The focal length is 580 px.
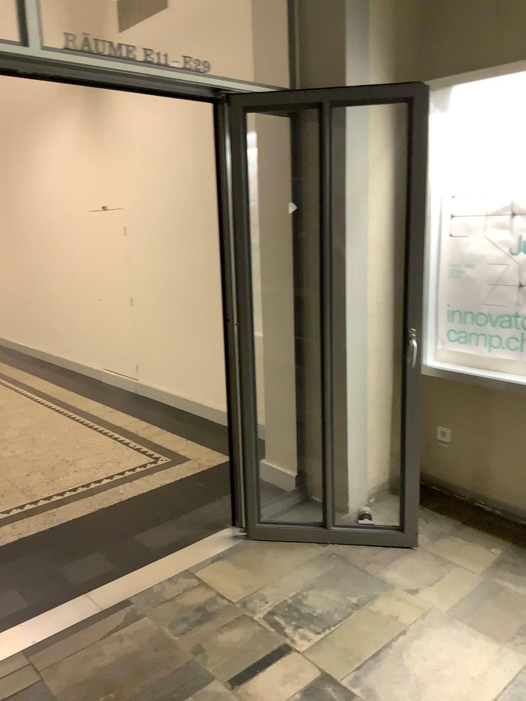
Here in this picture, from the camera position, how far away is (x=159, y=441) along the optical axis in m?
4.35

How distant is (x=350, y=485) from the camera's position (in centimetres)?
314

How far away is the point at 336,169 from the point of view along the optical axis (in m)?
2.73

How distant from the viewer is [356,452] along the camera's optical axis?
3.11 metres

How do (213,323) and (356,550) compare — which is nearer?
(356,550)

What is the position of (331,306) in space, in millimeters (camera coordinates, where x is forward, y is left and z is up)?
(2787, -332, 172)

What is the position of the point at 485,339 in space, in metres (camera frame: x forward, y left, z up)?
(2.98, -1.14, 0.02)

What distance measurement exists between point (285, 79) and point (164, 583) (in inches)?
99.3

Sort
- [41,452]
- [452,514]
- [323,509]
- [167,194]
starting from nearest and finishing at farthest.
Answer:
[323,509] → [452,514] → [41,452] → [167,194]

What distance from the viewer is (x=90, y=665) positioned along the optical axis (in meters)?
2.11

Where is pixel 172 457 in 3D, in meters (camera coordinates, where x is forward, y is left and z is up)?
(4.06, 0.62, -0.80)

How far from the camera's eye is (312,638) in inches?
87.4

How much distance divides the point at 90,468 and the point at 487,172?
9.79ft

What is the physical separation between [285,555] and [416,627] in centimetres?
72

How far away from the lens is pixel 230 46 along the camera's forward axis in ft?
13.3

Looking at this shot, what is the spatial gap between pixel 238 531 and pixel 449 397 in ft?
4.47

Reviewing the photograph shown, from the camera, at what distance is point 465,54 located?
2.86 metres

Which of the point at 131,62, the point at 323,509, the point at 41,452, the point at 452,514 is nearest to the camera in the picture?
the point at 131,62

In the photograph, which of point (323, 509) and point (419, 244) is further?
point (323, 509)

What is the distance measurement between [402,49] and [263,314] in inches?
61.3

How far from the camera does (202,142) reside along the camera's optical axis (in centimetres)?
447

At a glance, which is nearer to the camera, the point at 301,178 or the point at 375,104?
the point at 375,104

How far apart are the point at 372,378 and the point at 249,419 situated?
687mm
